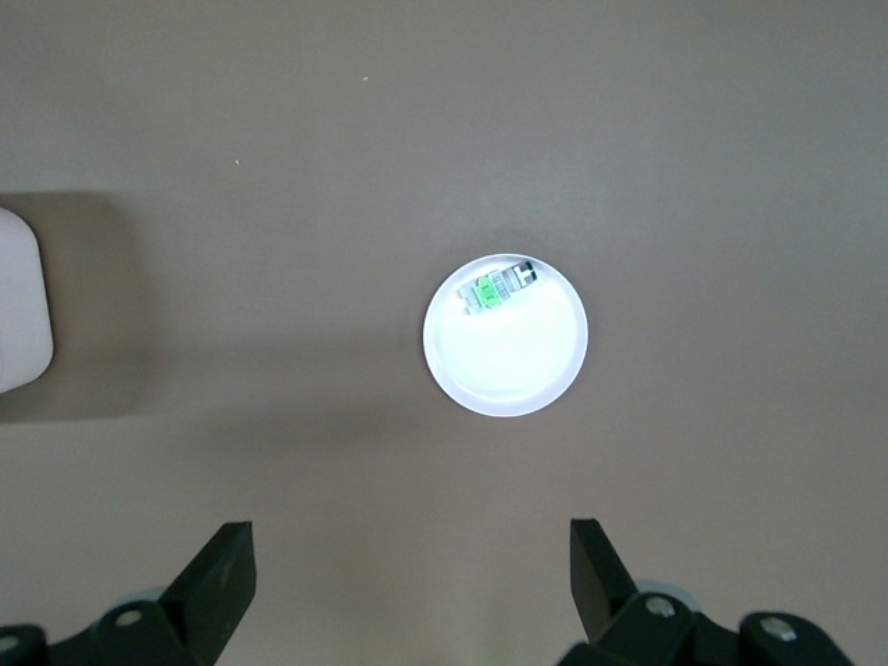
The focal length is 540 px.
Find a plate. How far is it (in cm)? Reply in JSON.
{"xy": [507, 360], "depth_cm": 61.8}
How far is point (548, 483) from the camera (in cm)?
64.2
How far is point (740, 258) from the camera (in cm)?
61.0
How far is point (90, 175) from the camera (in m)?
0.586
